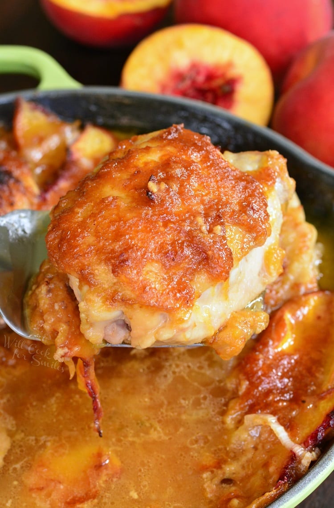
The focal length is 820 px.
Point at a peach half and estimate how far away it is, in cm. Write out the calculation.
Position in the image: (202, 69)
Edge pixels: (130, 53), (272, 87)
Span in the image = sqrt((272 - 130)^2 + (87 - 53)^2) = 146 px
Physical span ≈ 7.2 cm
Distance = focal length * physical span / span in the image = 820 * 7.2 / 146 = 40.4 cm
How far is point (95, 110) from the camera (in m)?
0.389
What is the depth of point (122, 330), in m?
0.277
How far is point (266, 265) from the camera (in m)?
0.289
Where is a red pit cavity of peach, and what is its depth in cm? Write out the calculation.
Position in the image: (203, 83)
Edge pixels: (163, 83), (235, 87)
Span in the image = sqrt((235 - 163)^2 + (87 - 83)^2) = 72 px
Physical span ≈ 3.6 cm
Distance = focal length * physical span / span in the image = 820 * 3.6 / 72 = 41.0 cm
